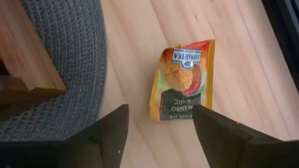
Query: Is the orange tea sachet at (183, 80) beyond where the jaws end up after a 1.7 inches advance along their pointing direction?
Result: No
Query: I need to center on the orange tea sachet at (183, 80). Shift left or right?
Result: Right
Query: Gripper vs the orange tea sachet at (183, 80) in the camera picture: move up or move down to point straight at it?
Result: Up
